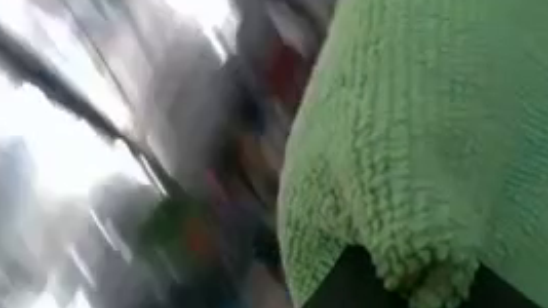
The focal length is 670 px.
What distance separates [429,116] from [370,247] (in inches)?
0.87

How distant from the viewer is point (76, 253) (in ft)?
9.345

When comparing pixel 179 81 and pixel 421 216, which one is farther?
pixel 179 81

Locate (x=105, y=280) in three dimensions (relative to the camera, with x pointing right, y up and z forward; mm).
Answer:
(-705, -536, 2918)

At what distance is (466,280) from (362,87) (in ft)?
0.113

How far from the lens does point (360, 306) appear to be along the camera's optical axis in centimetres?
7.5

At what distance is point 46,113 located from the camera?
2.620 m

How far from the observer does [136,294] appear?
292.2 centimetres

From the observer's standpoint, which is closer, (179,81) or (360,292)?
(360,292)

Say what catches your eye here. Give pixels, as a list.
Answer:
- green towel (518, 165)

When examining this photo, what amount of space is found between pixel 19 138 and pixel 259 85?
3.746 feet

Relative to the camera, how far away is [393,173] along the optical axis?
9.0 cm

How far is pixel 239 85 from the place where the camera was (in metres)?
3.216

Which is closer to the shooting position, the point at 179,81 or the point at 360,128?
the point at 360,128

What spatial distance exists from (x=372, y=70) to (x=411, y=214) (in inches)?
1.04

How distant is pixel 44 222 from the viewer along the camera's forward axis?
9.012 ft

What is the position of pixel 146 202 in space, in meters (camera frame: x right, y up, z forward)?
(-0.539, -0.207, 2.944)

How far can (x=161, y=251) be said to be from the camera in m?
2.949
